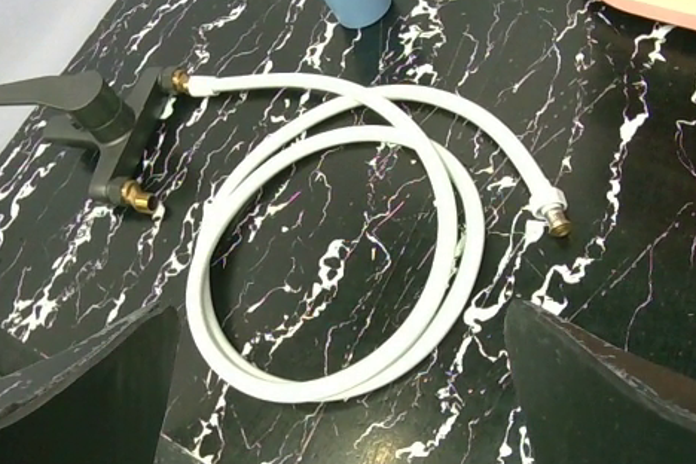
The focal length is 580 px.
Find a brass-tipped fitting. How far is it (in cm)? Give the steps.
Location: (134, 197)
Edges: (123, 188), (156, 207)
Span in the image = √((156 − 123)² + (207 − 188)²) = 38 px
True span ≈ 3.7 cm
Distance from the camera = focal length × true span ÷ span in the image = 580 × 3.7 ÷ 38 = 56.5 cm
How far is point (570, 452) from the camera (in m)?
0.110
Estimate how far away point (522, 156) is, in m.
0.441
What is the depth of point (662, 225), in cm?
39.2
